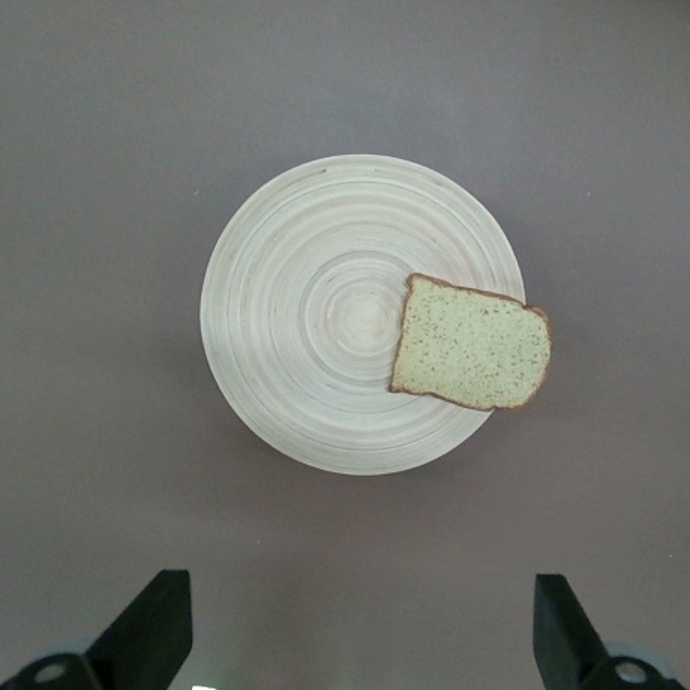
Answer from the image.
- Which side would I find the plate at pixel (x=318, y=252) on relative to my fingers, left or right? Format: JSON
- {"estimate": "left"}
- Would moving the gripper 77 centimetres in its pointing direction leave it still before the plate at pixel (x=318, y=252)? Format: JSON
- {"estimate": false}
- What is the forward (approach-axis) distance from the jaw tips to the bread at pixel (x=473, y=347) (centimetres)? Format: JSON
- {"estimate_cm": 38.1}
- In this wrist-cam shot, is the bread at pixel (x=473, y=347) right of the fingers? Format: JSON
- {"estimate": true}
